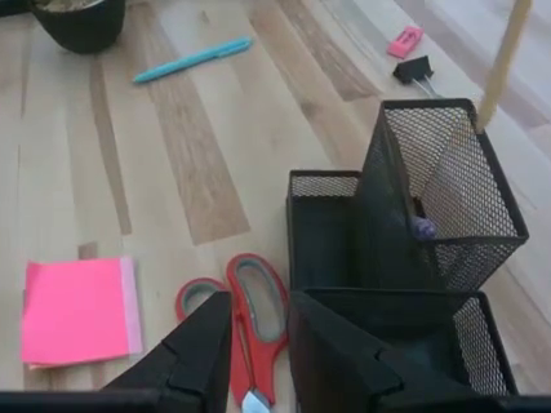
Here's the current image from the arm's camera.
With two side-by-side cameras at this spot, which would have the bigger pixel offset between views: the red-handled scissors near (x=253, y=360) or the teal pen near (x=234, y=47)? the red-handled scissors
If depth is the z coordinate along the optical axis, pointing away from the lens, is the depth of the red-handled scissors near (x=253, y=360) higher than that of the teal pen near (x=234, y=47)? no
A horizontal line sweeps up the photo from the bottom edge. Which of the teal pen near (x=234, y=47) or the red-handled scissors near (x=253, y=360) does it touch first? the red-handled scissors
